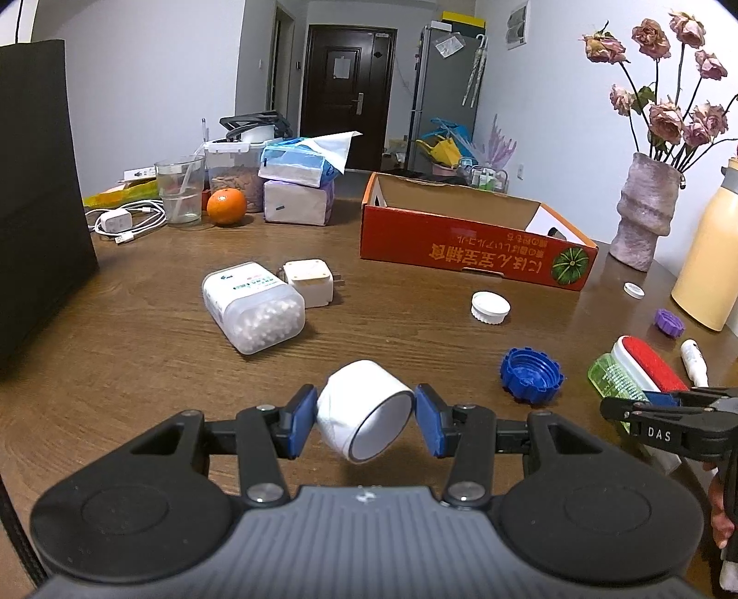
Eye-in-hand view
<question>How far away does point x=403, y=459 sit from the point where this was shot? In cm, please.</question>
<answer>20.1 cm</answer>
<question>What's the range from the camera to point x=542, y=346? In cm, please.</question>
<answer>31.3 cm</answer>
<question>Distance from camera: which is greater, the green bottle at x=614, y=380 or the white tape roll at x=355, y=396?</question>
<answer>the green bottle</answer>
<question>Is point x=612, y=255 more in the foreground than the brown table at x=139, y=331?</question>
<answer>no</answer>
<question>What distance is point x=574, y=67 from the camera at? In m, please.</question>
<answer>1.074 m</answer>
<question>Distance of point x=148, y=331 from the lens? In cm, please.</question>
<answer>27.2 cm</answer>
